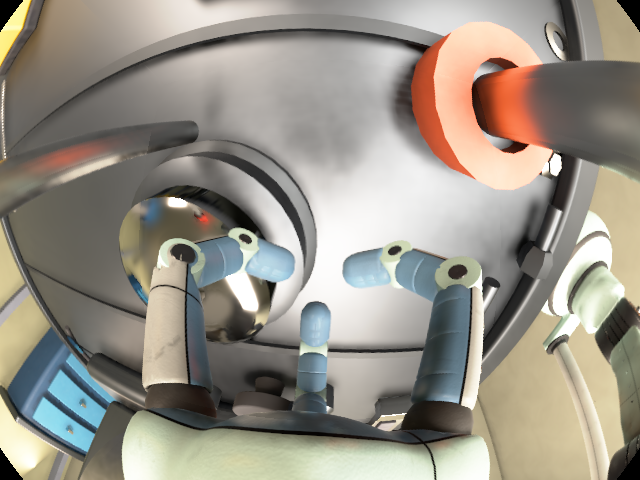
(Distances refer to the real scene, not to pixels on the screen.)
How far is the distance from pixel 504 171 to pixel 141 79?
0.38m

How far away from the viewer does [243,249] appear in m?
0.10

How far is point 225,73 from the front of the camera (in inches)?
6.38

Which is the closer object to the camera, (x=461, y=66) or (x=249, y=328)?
(x=461, y=66)

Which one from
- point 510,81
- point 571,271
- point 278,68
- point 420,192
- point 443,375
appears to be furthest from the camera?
point 571,271

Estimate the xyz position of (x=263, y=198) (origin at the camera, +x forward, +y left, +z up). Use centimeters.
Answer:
(17.1, 4.3, 3.2)

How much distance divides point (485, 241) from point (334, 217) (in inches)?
7.50

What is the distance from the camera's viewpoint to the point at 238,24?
130 millimetres

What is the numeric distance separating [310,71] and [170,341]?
211 mm

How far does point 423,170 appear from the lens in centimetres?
20.0

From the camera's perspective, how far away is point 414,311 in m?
0.28

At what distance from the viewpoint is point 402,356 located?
318 mm

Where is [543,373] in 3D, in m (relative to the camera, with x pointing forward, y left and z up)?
(1.170, -2.141, -1.279)

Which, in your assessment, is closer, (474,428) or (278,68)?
(278,68)

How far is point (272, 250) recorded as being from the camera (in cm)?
10.6

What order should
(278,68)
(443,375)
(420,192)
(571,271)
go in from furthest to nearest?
1. (571,271)
2. (420,192)
3. (278,68)
4. (443,375)

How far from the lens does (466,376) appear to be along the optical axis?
0.135ft

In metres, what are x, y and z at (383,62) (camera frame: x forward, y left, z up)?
(0.155, -0.056, 0.156)

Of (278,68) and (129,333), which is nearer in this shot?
(278,68)

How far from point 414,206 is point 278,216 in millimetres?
135

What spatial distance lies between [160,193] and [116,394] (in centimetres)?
78.6

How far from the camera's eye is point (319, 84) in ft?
0.55

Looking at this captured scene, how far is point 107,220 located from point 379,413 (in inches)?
23.78
